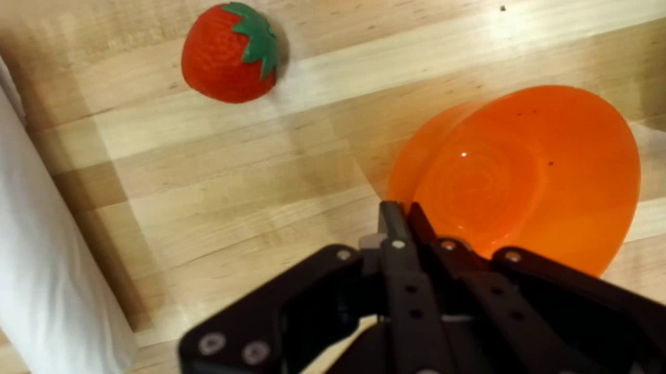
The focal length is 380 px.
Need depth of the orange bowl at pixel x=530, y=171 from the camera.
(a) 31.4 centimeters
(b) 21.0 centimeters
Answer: (b) 21.0 centimeters
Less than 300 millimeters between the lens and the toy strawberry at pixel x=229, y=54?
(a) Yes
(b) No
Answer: (a) Yes
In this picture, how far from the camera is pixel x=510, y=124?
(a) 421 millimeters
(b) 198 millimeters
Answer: (b) 198 millimeters
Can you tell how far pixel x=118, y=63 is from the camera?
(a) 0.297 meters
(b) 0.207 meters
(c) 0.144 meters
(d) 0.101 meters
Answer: (b) 0.207 meters
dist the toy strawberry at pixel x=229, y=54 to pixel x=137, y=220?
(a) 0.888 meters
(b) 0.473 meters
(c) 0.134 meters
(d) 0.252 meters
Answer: (c) 0.134 meters
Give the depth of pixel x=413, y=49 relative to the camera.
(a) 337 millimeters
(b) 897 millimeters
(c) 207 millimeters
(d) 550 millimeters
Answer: (c) 207 millimeters
